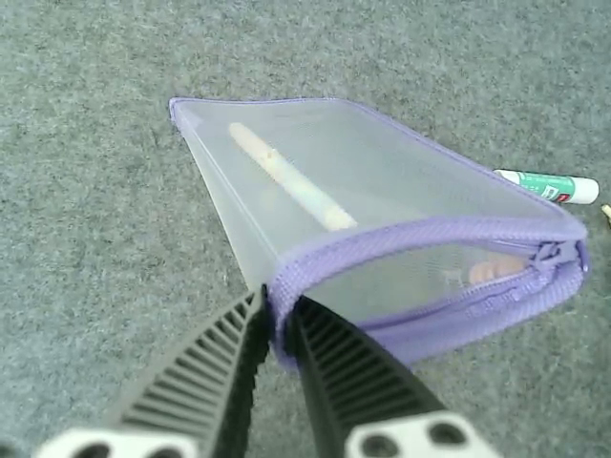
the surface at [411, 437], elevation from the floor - 214 mm
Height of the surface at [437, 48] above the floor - 0 mm
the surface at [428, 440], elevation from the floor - 214 mm
